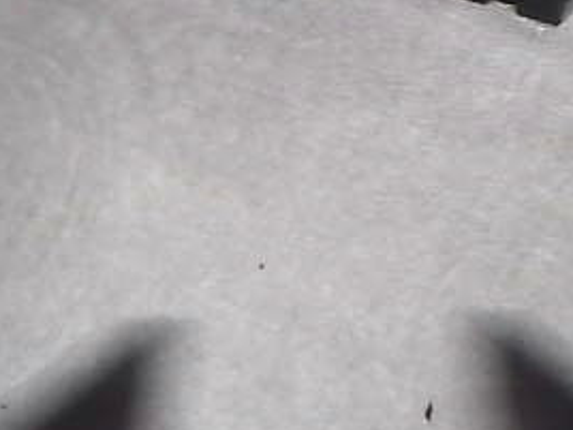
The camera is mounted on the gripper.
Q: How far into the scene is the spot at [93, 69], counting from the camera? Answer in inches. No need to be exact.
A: It's 15 in away.
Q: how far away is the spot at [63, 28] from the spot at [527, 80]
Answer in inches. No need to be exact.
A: roughly 7 in
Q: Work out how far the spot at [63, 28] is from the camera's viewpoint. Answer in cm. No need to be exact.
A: Around 39 cm.
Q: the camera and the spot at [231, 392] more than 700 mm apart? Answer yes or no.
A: no
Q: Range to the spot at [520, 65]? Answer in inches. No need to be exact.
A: About 13 in from the camera.
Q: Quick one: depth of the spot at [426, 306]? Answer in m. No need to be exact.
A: It's roughly 0.33 m from the lens.
